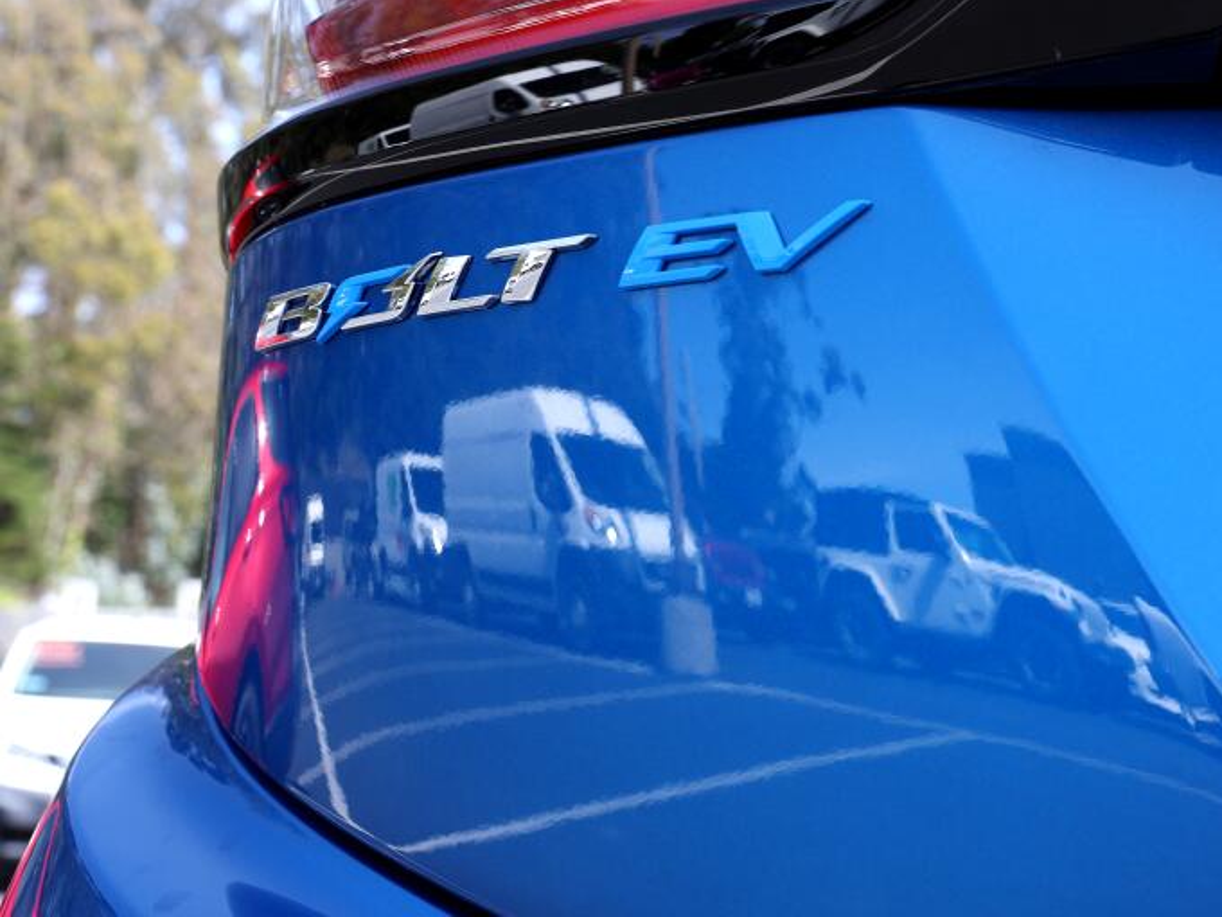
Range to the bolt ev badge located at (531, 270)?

About 99.1 cm

